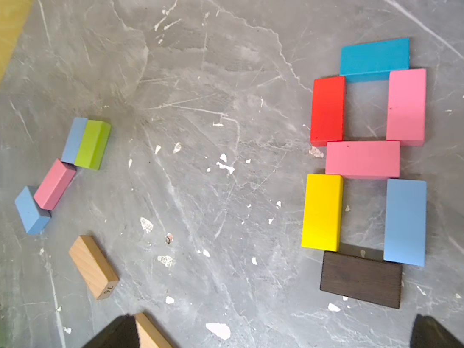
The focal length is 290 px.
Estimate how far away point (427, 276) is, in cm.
22.0
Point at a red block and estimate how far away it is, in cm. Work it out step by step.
Position in the image: (327, 111)
Edges: (326, 143), (329, 77)
Span in pixels = √((329 − 326)² + (143 − 77)²) = 66 px
Physical span ≈ 6.0 cm
Distance from the camera = focal length × physical span ÷ span in pixels = 290 × 6.0 ÷ 66 = 26.4 cm
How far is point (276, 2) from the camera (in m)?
0.334
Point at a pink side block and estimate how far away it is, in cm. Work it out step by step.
Position in the image: (406, 107)
Edges: (404, 144), (408, 70)
Span in pixels = √((408 − 404)² + (144 − 70)²) = 74 px
Physical span ≈ 6.2 cm
Distance from the camera = focal length × physical span ÷ span in pixels = 290 × 6.2 ÷ 74 = 24.3 cm
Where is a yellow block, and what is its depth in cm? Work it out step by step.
Position in the image: (323, 212)
Edges: (304, 210), (341, 213)
Span in pixels = √((341 − 304)² + (213 − 210)²) = 37 px
Physical span ≈ 3.0 cm
Distance from the camera = focal length × physical span ÷ span in pixels = 290 × 3.0 ÷ 37 = 23.5 cm
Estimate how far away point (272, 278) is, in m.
0.260
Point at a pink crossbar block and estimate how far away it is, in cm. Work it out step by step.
Position in the image: (361, 158)
Edges: (326, 160), (400, 160)
Span in pixels = 400 − 326 = 74 px
Physical span ≈ 5.9 cm
Distance from the camera = focal length × physical span ÷ span in pixels = 290 × 5.9 ÷ 74 = 23.1 cm
